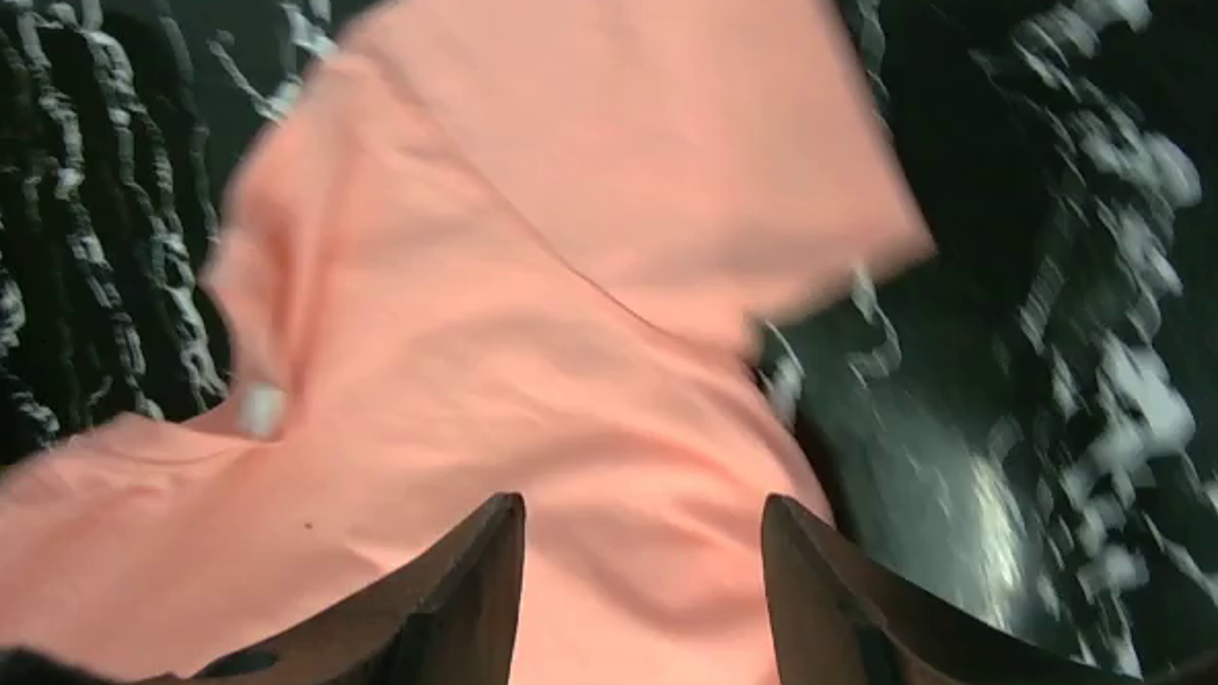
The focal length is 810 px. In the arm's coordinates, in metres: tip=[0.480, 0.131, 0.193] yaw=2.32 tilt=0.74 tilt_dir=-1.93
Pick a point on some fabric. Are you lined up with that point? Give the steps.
Fabric: at (515, 233)
Where the gripper would land, going straight down: (823, 360)
Offset right in the picture ≈ -0.131 m
Offset up in the picture ≈ 0.049 m
Picture right, in the arm's axes = (cos(yaw), sin(yaw)) = (cos(2.32), sin(2.32)) = (-0.681, 0.732)
Picture up, in the arm's axes = (-sin(yaw), cos(yaw)) = (-0.732, -0.681)
Move = offset right × picture right + offset up × picture up = -0.131 × (-0.681, 0.732) + 0.049 × (-0.732, -0.681) = (0.053, -0.129) m
New position = tip + move = (0.480, 0.131) + (0.053, -0.129) = (0.533, 0.002) m
Distance to move = √(0.053² + (-0.129)²) = 0.139 m
Lined up (within 0.02 m)? 0.139 ≥ 0.02, so no
